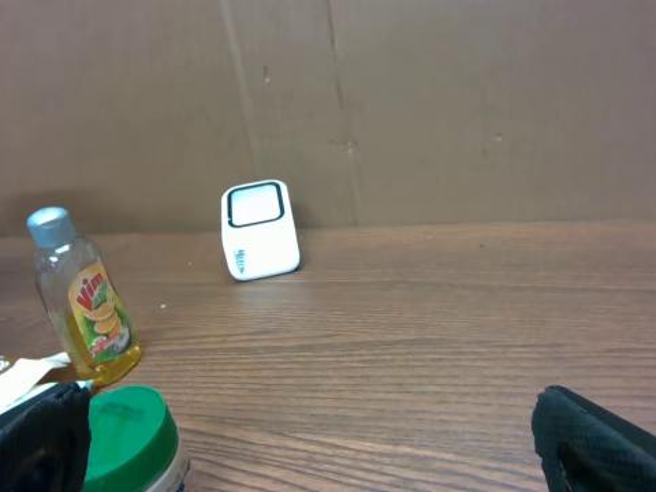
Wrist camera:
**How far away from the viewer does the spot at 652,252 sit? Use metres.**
0.472 metres

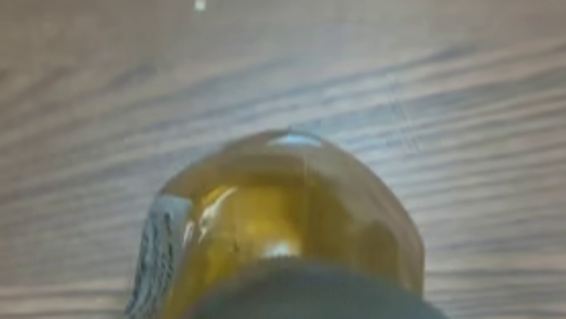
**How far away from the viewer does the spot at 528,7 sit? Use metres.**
0.401 metres

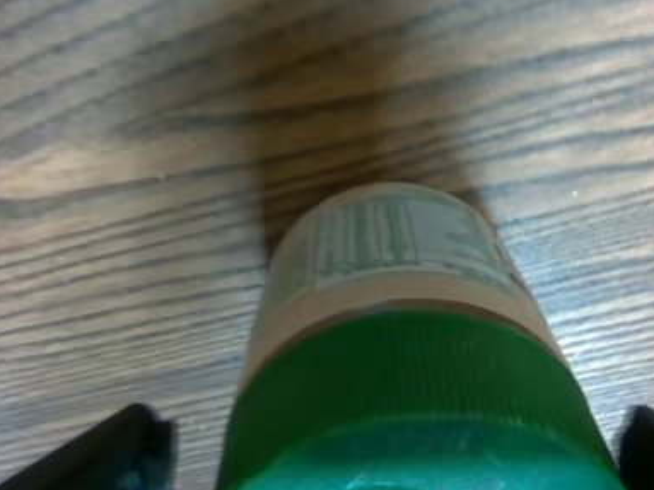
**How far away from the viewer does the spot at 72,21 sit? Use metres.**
0.129 metres

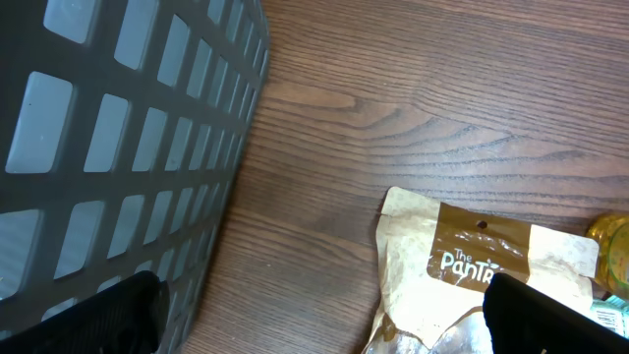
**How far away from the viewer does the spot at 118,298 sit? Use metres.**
0.075 metres

